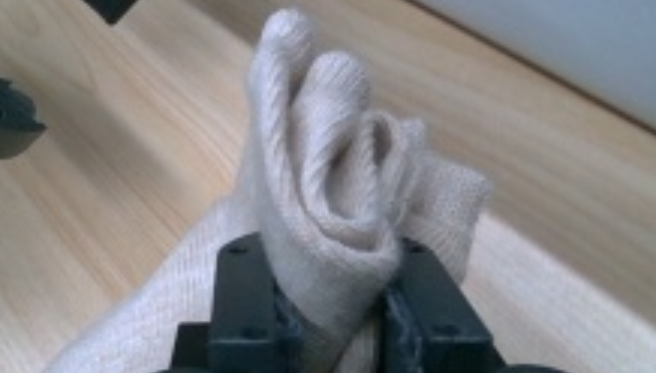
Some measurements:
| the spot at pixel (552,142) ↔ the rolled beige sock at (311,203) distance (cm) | 12 |
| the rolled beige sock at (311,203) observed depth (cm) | 9 |
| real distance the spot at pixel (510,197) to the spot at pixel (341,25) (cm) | 9 |
